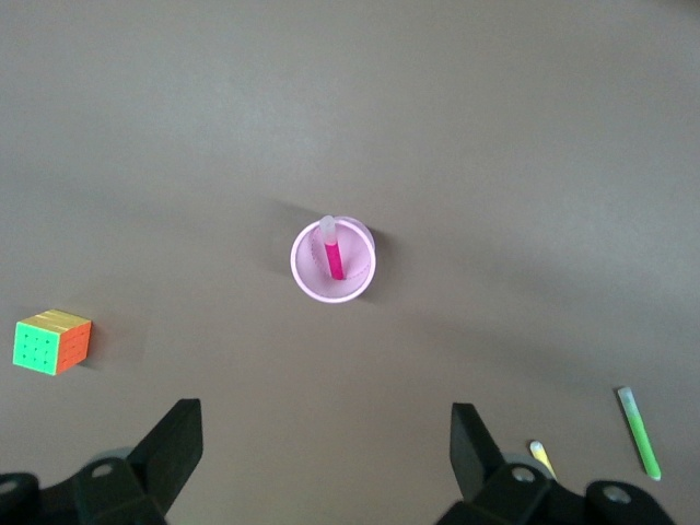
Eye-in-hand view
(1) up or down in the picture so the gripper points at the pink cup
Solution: up
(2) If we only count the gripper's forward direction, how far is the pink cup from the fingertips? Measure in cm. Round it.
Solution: about 33cm
